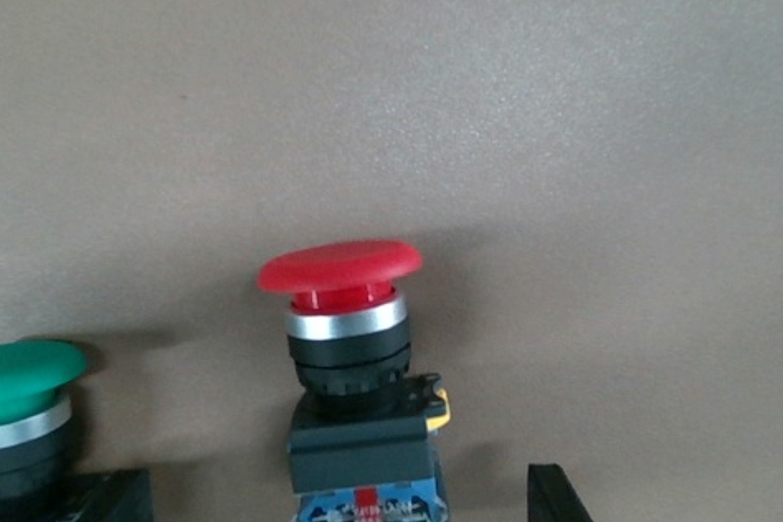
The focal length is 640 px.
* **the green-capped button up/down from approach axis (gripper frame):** up by 0.028 metres
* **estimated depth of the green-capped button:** 0.152 metres
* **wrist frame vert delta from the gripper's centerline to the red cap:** up by 0.054 metres
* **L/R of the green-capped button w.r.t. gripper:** left
